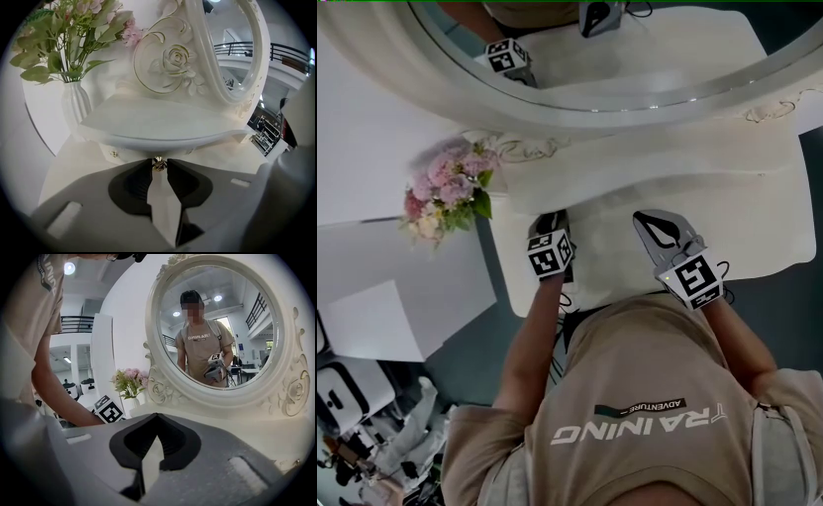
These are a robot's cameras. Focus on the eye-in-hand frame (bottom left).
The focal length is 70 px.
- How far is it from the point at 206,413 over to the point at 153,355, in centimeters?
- Going straight from the point at 206,413 to the point at 153,355 covers 29.4 cm.
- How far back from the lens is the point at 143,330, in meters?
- The point at 143,330 sits 0.382 m from the camera.
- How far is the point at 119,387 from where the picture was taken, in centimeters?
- The depth of the point at 119,387 is 40.9 cm.
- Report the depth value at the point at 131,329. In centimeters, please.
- The range from the camera to the point at 131,329 is 47.0 cm.
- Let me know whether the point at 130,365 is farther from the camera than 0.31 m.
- Yes.
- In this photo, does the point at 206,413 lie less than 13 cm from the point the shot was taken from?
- No.
